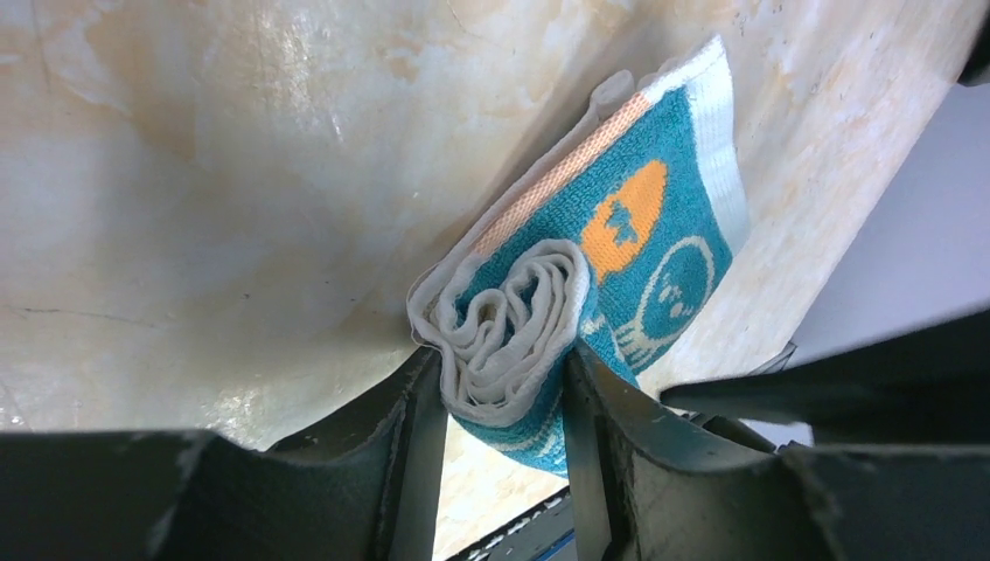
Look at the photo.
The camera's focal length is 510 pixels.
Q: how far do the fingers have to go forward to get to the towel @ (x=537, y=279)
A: 1 cm.
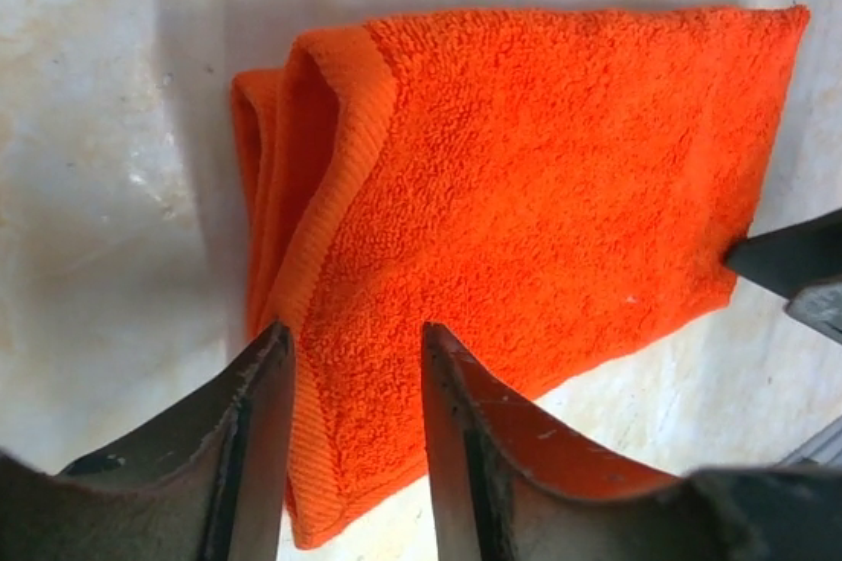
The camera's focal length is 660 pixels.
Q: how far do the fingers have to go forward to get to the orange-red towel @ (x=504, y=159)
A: 5 cm.
